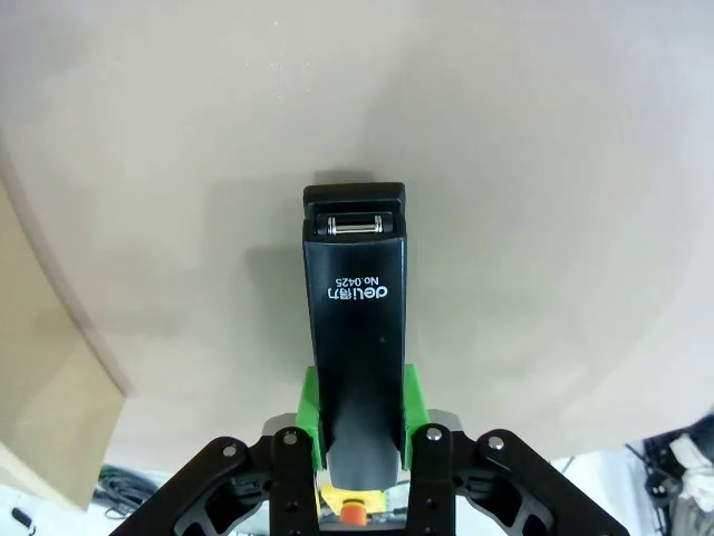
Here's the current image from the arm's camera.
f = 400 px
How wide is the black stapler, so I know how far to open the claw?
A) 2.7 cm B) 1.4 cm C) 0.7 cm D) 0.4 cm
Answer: A
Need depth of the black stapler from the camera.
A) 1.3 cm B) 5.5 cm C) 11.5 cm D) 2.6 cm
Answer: C
